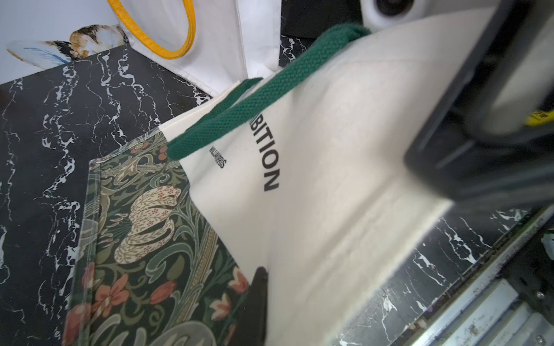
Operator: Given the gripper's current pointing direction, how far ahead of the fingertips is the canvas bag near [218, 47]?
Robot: 29.2 centimeters
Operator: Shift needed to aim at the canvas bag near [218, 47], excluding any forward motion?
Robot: 8.3 centimeters to the left; 11.0 centimeters up
